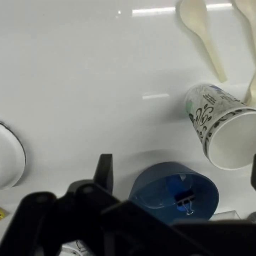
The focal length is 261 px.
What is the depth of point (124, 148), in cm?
44.9
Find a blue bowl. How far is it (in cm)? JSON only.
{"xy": [151, 180], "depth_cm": 41.6}
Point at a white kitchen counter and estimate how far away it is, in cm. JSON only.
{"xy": [66, 78], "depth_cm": 36.5}
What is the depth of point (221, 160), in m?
0.334
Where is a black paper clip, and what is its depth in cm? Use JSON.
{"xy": [184, 198], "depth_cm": 44.6}
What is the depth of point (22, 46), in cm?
33.2
